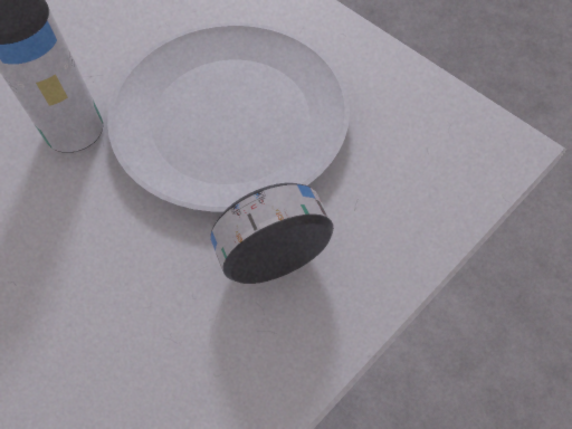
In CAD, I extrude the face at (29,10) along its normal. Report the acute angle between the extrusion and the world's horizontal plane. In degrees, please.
90
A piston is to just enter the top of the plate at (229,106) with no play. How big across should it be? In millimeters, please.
205
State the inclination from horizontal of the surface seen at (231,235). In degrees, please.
45
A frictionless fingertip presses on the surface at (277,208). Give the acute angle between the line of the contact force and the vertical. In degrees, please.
5
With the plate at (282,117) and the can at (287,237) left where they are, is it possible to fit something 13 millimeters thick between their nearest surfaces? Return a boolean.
true
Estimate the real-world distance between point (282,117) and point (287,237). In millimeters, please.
168
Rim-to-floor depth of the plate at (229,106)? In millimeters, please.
15
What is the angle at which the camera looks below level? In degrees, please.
61
